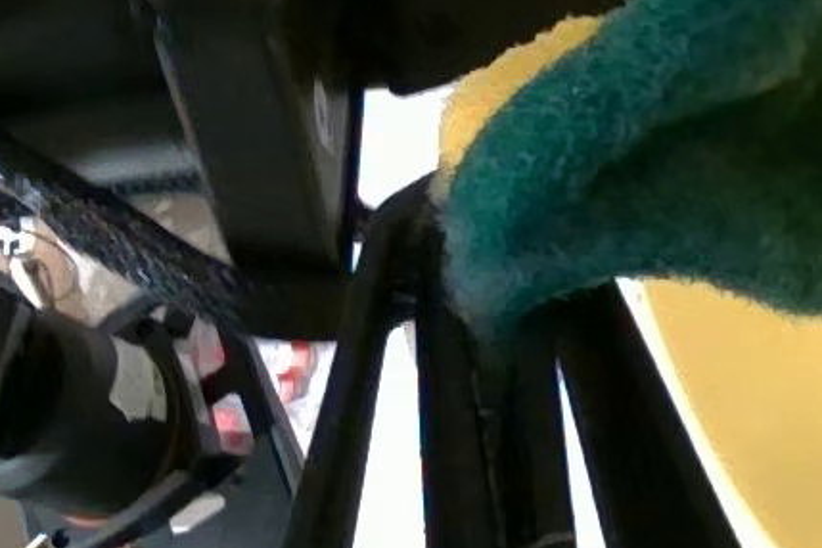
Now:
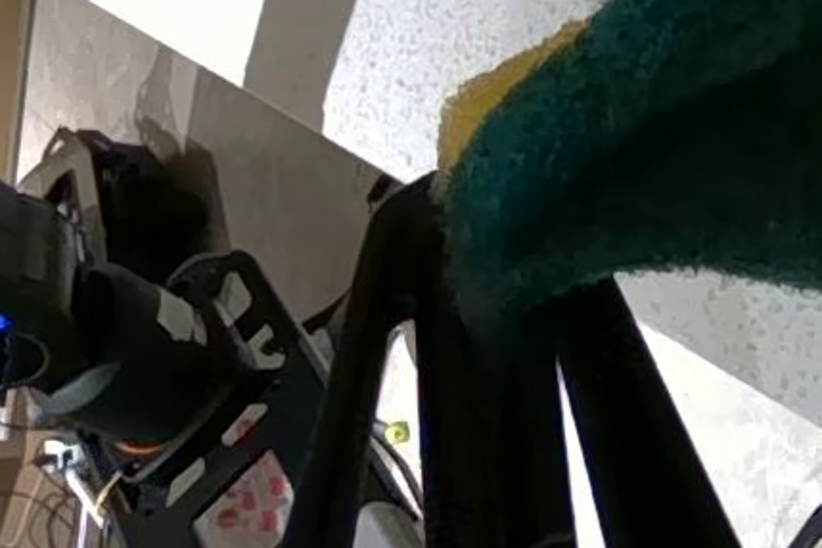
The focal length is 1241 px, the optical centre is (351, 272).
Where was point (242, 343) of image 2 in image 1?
[204, 416]
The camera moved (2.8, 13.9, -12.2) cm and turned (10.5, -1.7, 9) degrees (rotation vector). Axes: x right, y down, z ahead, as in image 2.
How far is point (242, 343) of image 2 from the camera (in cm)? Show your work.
Match in image 1: (204, 416)
Lens distortion: small
Without the rotation = (204, 416) rotated by (-10.5, 1.7, -9) degrees = (279, 672)
Shift in y = 672 - 343 = 329 px
Pixels from centre = 672 - 272 = 400 px
Depth = (focal length * move down - pixels from centre * move ahead) / shift = (1241 * 13.9 - 400 * (-12.2)) / 329 = (17249.9 - (-4880)) / 329 = 22129.9 / 329 = 67.3 cm
